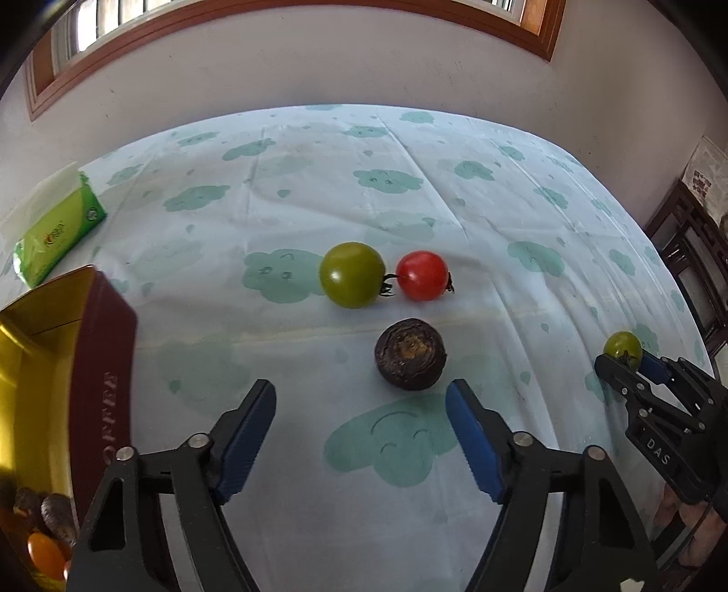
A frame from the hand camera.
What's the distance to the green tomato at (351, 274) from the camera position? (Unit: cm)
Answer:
14.5 cm
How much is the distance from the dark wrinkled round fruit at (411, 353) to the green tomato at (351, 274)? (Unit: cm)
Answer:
5.0 cm
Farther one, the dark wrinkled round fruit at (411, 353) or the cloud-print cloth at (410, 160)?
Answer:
the cloud-print cloth
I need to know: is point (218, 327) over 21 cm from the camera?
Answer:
no
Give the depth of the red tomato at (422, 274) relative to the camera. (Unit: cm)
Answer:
15.7 cm
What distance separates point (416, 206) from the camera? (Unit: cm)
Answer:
22.8 cm
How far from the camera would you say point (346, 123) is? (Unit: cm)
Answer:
33.2 cm
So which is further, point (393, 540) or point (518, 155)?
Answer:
point (518, 155)
